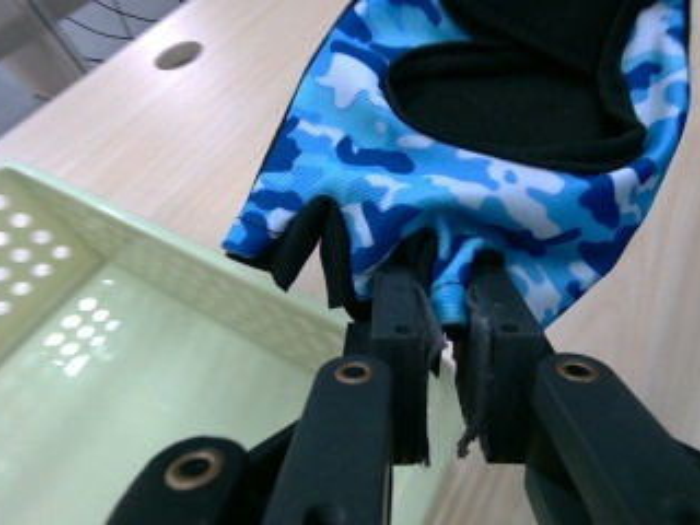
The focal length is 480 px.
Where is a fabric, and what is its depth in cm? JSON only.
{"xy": [370, 184], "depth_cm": 9.1}
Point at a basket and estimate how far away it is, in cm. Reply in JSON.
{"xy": [123, 346], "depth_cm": 27.2}
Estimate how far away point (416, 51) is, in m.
0.099
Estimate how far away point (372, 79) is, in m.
0.095
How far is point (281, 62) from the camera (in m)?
0.422
